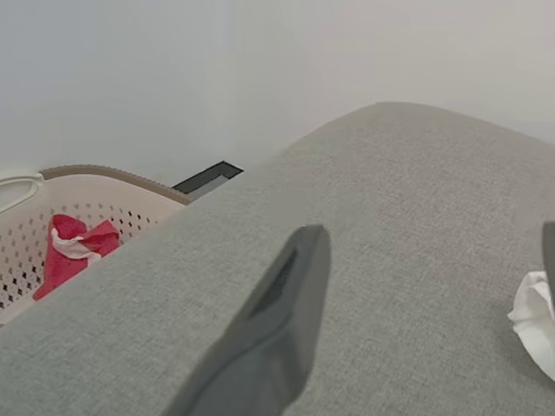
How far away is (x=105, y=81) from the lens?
73.8cm

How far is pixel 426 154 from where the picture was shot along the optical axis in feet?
1.318

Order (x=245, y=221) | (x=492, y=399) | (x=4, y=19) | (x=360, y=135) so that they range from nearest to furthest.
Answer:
(x=492, y=399) < (x=245, y=221) < (x=360, y=135) < (x=4, y=19)

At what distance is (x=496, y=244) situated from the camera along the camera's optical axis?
1.033ft

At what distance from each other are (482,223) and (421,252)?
0.049m

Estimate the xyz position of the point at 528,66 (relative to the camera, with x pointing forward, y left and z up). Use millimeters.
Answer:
(582, -291, 168)

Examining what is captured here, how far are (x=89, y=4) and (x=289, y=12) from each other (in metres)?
0.239

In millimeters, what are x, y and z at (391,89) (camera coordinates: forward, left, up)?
(714, -148, 161)

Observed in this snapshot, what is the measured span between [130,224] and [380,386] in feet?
1.942

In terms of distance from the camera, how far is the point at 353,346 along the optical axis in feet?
0.878

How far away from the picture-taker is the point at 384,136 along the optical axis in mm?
426

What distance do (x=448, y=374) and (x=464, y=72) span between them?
1.581ft

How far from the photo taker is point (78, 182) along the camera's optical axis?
772 mm

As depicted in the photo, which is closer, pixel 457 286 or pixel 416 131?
pixel 457 286

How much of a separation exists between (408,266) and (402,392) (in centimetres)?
8.0

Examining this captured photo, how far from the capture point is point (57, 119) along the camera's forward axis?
0.715 metres

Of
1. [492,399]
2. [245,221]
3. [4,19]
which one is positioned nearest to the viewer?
[492,399]

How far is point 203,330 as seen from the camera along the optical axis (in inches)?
10.81

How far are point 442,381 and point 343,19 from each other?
1.846 ft

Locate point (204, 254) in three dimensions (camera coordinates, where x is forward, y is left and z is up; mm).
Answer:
(318, 37, -24)

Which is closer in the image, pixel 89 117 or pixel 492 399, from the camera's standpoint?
pixel 492 399

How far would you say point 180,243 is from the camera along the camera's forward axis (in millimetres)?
326

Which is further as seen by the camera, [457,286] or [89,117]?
[89,117]
